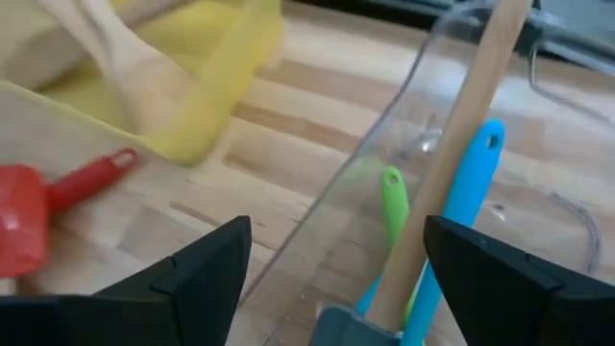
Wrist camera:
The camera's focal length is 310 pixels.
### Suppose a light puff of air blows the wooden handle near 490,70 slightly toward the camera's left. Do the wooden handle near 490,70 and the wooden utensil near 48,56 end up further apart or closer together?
Closer together.

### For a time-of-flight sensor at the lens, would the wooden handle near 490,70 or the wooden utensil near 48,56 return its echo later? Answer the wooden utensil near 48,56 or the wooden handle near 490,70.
The wooden utensil.

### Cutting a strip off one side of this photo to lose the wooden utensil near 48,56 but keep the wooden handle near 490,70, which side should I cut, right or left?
Left.

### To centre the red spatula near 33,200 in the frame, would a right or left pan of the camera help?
Left.

